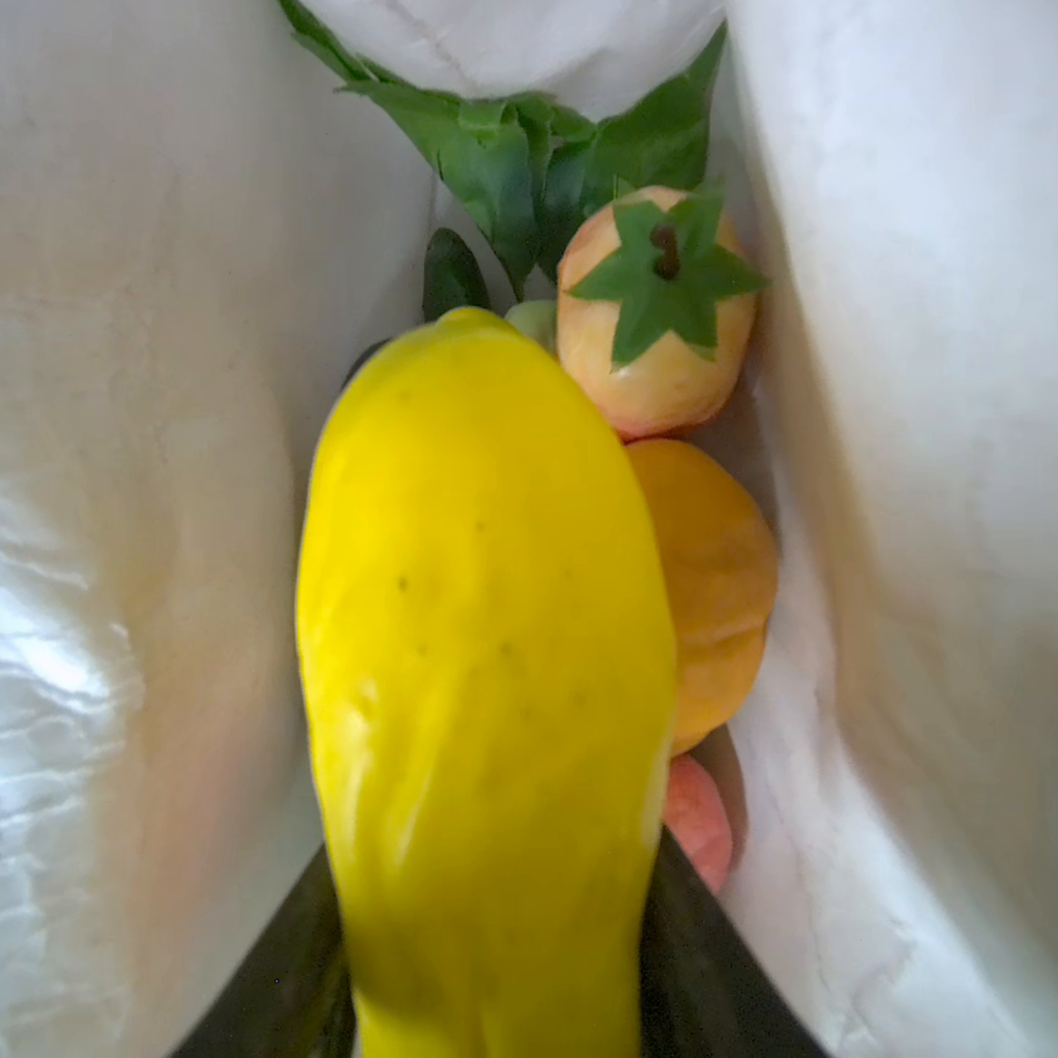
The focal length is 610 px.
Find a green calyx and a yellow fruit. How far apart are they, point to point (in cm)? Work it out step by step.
Green calyx: at (673, 272), depth ≈ 14.2 cm
Yellow fruit: at (715, 538), depth ≈ 14.2 cm
Gap in the image plane ≈ 5.9 cm
Depth gap = 14.2 − 14.2 = 0.0 cm
Distance = √(gap in the image plane² + depth gap²) = √(5.9² + 0.0²) = 5.9 cm
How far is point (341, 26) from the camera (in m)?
0.130
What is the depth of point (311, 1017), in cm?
6.6
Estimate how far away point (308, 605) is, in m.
0.069
